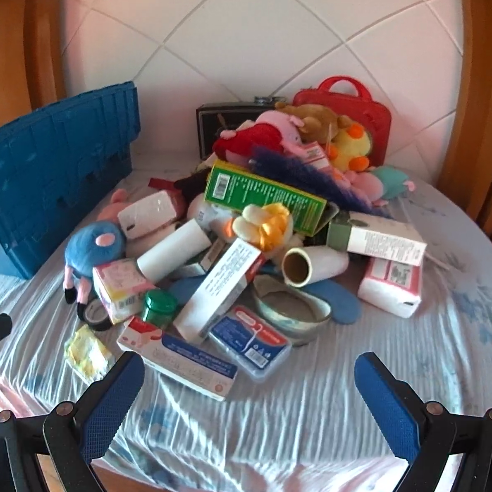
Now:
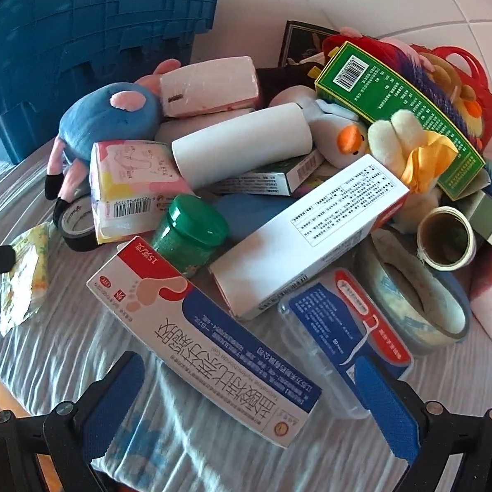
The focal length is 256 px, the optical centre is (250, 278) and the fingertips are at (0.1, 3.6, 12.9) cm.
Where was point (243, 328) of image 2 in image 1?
[191, 345]
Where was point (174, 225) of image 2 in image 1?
[150, 307]
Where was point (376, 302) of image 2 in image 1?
[262, 316]
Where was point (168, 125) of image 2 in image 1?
[131, 244]
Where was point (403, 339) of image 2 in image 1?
[281, 331]
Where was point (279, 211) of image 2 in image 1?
[199, 285]
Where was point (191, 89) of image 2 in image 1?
[138, 220]
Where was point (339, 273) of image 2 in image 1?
[237, 308]
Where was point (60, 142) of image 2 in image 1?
[69, 268]
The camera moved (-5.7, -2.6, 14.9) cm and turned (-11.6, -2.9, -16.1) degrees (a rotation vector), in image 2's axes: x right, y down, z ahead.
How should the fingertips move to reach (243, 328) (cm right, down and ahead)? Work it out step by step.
In image 1: (191, 345)
Lens distortion: small
With the camera's turn undone = (191, 345) rotated by (11.6, 2.9, 16.1) degrees = (197, 276)
Disparity in y = 276 - 328 = -52 px
Pixels from centre = 276 - 278 = -2 px
Depth = (focal length · move down - pixels from centre · move ahead) / disparity = (256 · (-2.6) - (-2) · 14.9) / (-52) = (-665.6 - (-29.8)) / (-52) = -635.8 / (-52) = 12.2 cm
Right of the camera = (x - centre x) · depth / focal length = (243 - 250) · 12.2 / 256 = -0.3 cm
Down from the camera = (y - centre y) · depth / focal length = (328 - 278) · 12.2 / 256 = 2.4 cm
From the fingertips = (right, down, depth) - fingertips = (-0.3, 2.4, 12.2) - (0.1, 3.6, 12.9) = (-0.4, -1.2, -0.7) cm
Would the fingertips close on that exact spot? maybe
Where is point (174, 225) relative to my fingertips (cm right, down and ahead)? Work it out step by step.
In image 1: (150, 307)
Lens distortion: small
With the camera's turn undone = (150, 307) rotated by (11.6, 2.9, 16.1) degrees = (167, 229)
Disparity in x = 167 - 174 = -7 px, too small to triangulate
Depth by eye ≈ 14.2 cm
Right of the camera ≈ -4.4 cm
Down from the camera ≈ -3.1 cm
From the fingertips = (right, down, depth) - fingertips = (-4.4, -3.1, 14.2) - (0.1, 3.6, 12.9) = (-4.5, -6.7, 1.3) cm
Would the fingertips close on that exact spot? no
